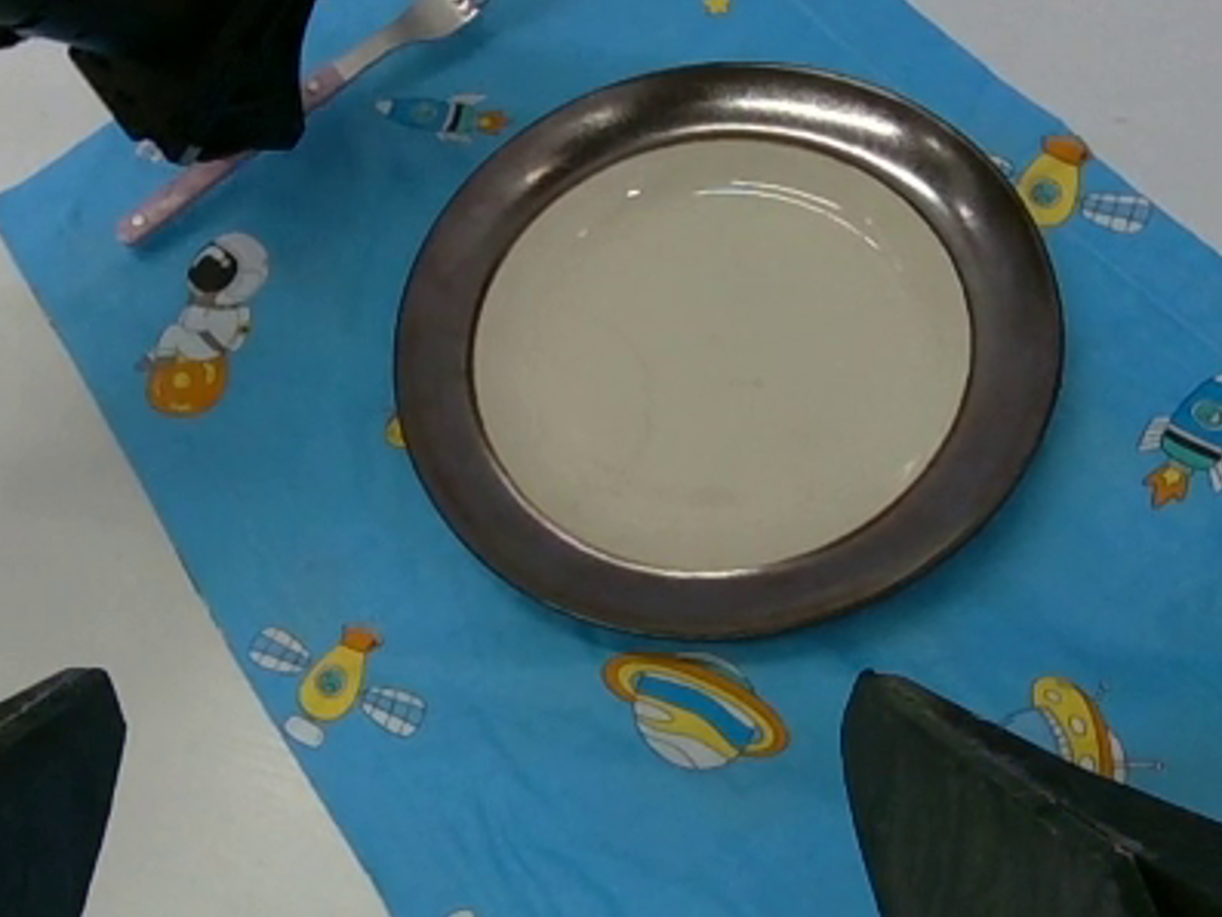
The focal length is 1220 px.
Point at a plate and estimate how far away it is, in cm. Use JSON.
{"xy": [734, 336], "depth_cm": 43.0}
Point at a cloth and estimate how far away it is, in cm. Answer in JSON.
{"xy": [595, 823], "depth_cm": 38.7}
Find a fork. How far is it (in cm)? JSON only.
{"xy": [454, 4], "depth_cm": 52.1}
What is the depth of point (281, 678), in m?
0.430
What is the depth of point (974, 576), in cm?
38.8
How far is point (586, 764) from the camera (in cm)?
39.4
